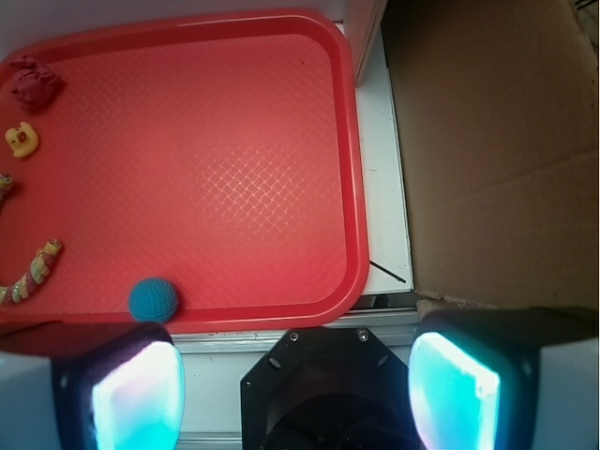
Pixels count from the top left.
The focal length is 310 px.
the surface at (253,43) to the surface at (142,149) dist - 0.161 m
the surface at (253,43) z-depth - 0.319 m
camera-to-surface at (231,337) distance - 0.300 m
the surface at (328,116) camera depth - 0.311 m
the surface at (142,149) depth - 0.310 m
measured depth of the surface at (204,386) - 0.301 m
